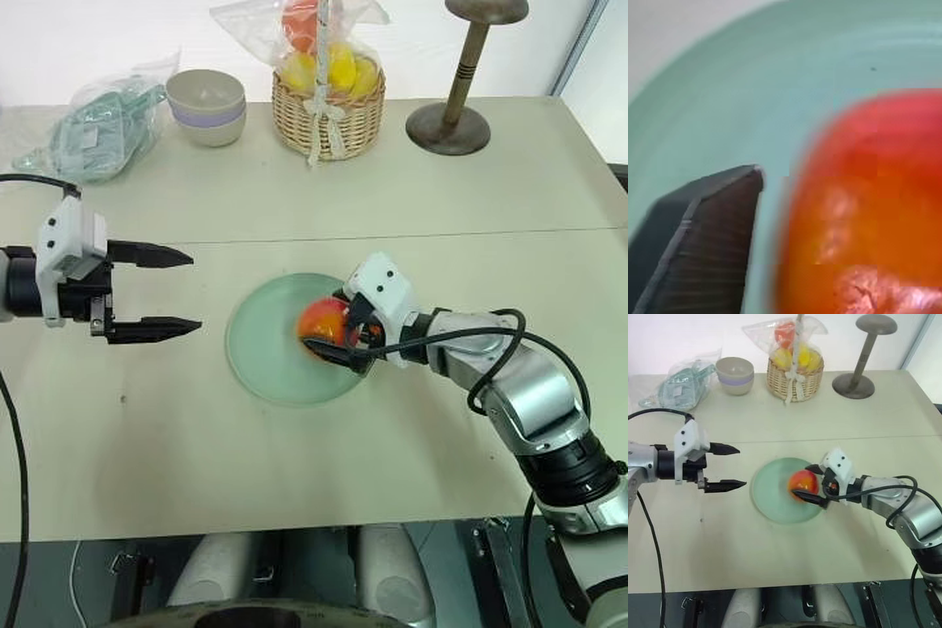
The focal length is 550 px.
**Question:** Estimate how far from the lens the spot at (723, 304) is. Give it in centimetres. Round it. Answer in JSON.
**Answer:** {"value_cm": 8}

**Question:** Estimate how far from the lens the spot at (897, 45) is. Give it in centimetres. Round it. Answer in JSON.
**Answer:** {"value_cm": 20}

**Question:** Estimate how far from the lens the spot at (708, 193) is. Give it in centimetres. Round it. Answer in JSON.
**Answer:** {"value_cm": 8}

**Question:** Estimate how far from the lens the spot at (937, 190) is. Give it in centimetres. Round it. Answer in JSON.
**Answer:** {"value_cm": 8}

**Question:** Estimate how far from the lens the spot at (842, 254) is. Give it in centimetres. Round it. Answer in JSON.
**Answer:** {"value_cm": 8}

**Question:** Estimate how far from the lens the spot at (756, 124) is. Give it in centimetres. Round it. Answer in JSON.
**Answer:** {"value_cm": 19}

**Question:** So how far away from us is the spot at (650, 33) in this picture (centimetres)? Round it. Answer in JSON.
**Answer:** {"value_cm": 24}

